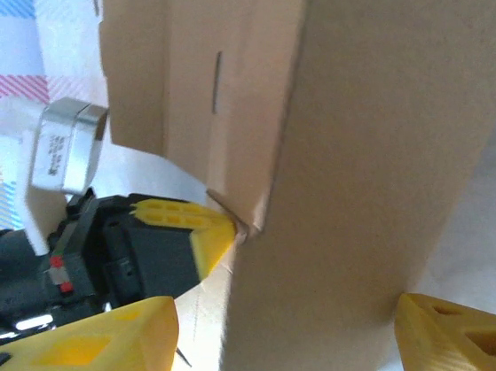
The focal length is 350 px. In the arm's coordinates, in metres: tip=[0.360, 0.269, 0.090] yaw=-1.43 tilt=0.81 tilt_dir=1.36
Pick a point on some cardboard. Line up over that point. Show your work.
Cardboard: at (320, 282)
Going straight down, the gripper lands at: (296, 308)
Offset right in the image ≈ 0.008 m
Offset up in the image ≈ 0.011 m
Image right, in the arm's axes = (cos(yaw), sin(yaw)) = (cos(-1.43), sin(-1.43)) = (0.140, -0.990)
Image up, in the arm's axes = (-sin(yaw), cos(yaw)) = (0.990, 0.140)
Move = offset right × image right + offset up × image up = 0.008 × (0.140, -0.990) + 0.011 × (0.990, 0.140) = (0.012, -0.006) m
Target = tip + move = (0.360, 0.269) + (0.012, -0.006) = (0.372, 0.263) m
Distance to move = √(0.012² + (-0.006)²) = 0.013 m
Lined up to begin with (within 0.02 m)? 0.013 < 0.02, so yes
